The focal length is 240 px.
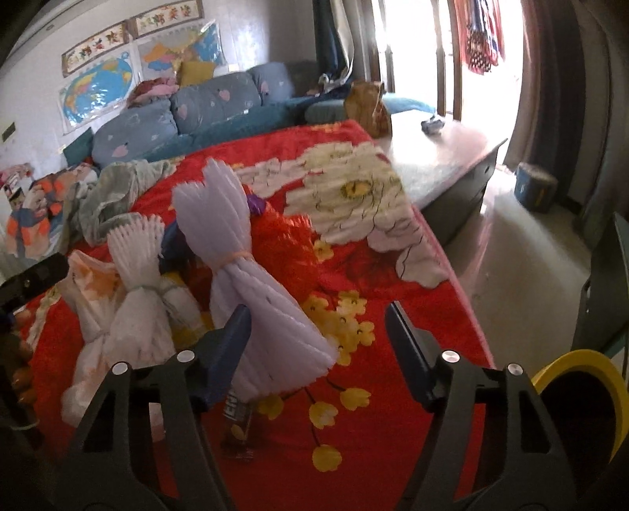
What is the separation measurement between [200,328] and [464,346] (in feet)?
0.602

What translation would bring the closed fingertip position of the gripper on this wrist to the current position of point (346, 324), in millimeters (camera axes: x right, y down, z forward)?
(21, 15, 33)

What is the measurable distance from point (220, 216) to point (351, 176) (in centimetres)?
22.6

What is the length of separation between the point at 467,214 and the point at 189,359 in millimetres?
1293

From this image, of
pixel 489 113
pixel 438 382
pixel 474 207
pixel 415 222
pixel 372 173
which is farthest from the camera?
pixel 489 113

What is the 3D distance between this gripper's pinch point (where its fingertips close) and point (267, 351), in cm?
3.3

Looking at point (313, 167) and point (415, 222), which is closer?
point (415, 222)

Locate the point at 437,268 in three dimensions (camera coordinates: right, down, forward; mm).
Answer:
(103, 16, 185)

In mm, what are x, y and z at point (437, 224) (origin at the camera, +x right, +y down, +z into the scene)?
(388, -82, 693)

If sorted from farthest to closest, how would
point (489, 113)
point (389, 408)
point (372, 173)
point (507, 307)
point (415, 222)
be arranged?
point (489, 113), point (507, 307), point (372, 173), point (415, 222), point (389, 408)

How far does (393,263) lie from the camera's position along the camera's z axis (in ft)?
0.657

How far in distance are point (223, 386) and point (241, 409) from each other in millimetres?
63

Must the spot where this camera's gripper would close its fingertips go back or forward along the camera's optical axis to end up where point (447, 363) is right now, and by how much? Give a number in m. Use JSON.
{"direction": "back", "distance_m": 0.062}

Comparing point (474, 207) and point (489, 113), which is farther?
point (489, 113)

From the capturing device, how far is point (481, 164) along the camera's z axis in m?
0.807

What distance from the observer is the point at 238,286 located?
0.124 metres

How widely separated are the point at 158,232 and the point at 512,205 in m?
1.754

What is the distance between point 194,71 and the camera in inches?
75.89

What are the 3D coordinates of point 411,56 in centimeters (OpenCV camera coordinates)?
(97.9, -196.7, 173.0)

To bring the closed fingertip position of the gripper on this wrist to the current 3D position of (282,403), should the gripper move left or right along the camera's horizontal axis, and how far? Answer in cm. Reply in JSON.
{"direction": "left", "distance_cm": 2.1}

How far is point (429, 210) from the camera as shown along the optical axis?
576mm

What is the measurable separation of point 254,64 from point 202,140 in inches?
62.80

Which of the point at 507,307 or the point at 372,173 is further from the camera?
the point at 507,307

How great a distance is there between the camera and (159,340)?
117 millimetres

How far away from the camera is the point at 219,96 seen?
2047mm

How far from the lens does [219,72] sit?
2139 mm

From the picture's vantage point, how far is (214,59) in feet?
6.547
